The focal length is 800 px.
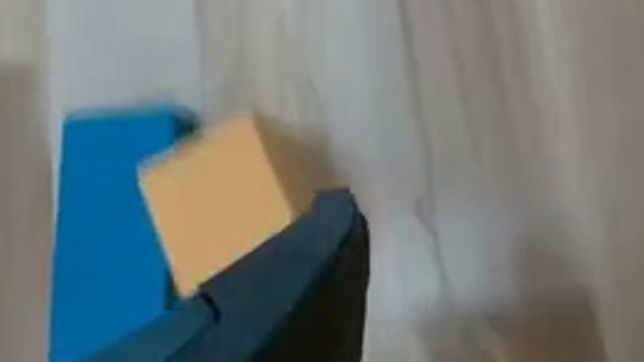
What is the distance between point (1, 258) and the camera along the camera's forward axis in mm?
220

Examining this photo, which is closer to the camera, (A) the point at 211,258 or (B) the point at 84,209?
(A) the point at 211,258

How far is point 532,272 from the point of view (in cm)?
17.4

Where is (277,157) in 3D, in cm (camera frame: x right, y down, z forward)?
(-0.9, -0.5, 17.3)

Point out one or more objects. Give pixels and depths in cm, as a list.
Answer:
- orange cube [224, 196]: 16.9 cm
- blue block [113, 233]: 19.3 cm

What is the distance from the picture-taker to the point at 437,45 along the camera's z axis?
0.188 meters

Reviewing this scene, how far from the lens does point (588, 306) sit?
0.169 m

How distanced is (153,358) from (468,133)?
0.127 meters

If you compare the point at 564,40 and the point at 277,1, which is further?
the point at 277,1

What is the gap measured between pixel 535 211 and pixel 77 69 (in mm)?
127

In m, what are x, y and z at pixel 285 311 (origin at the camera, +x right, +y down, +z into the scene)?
(-0.003, 0.011, 0.074)

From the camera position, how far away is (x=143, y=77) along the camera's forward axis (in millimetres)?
214

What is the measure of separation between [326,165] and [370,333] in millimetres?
41

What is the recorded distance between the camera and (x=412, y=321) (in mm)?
182

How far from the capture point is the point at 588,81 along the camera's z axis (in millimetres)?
174

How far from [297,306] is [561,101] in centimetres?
11.9

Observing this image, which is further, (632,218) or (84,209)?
(84,209)

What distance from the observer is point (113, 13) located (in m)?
0.220
